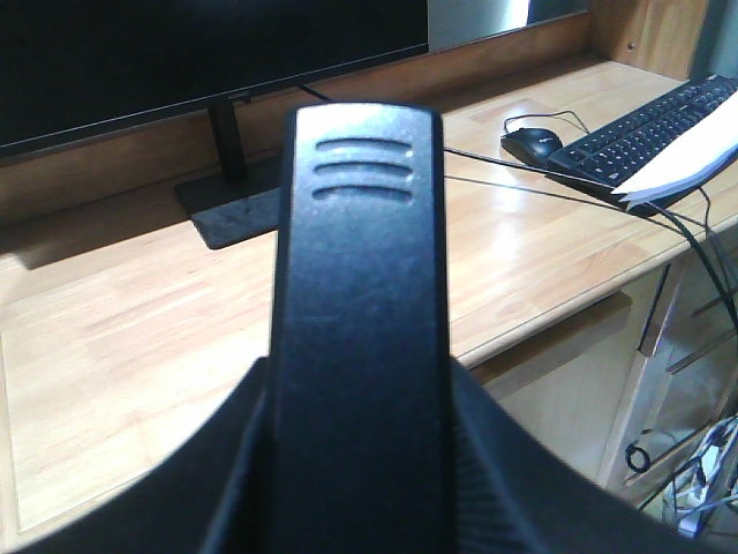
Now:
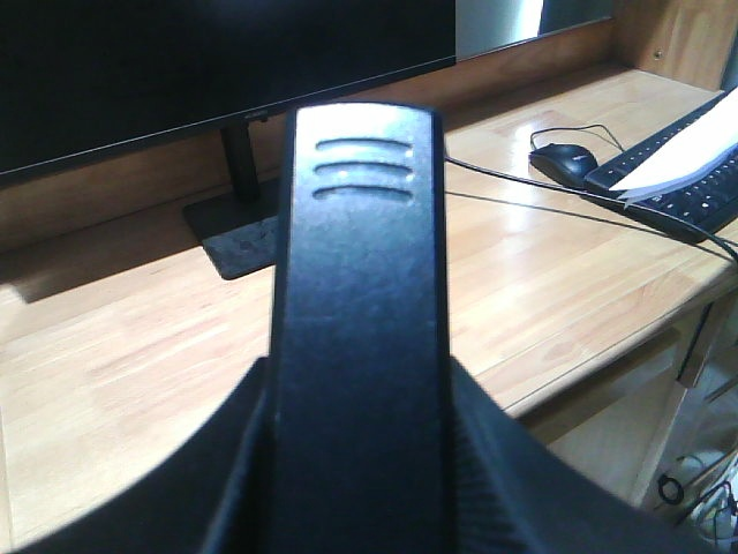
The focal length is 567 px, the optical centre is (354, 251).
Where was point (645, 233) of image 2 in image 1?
[601, 208]
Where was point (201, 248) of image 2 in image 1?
[190, 222]
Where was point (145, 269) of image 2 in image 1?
[138, 240]
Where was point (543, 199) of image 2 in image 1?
[510, 178]
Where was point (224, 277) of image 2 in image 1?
[210, 247]
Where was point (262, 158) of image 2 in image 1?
[250, 141]
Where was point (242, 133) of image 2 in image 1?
[229, 116]
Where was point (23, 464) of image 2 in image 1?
[23, 403]
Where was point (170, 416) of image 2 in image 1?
[156, 363]
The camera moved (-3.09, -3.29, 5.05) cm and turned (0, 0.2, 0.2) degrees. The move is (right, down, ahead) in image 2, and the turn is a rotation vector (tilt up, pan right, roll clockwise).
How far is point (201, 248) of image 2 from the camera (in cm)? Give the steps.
Same point in image 1: (190, 222)
Lens distortion: small
Corrected for the turn = (190, 222) rotated by (0, -0.2, -0.2) degrees = (188, 223)
Disparity in y = 223 - 248 = -25 px
Pixels from centre = 223 - 251 = -28 px
Depth = (focal length × move down - pixels from centre × move ahead) / disparity = (567 × (-3.29) - (-28) × 5.05) / (-25) = (-1865.43 - (-141.4)) / (-25) = -1724.03 / (-25) = 69.0 cm
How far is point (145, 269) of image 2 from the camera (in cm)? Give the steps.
Same point in image 1: (138, 240)
Lens distortion: small
Corrected for the turn = (138, 240) rotated by (0, -0.2, -0.2) degrees = (136, 241)
Disparity in y = 241 - 269 = -28 px
Pixels from centre = 241 - 251 = -10 px
Depth = (focal length × move down - pixels from centre × move ahead) / disparity = (567 × (-3.29) - (-10) × 5.05) / (-28) = (-1865.43 - (-50.5)) / (-28) = -1814.93 / (-28) = 64.8 cm
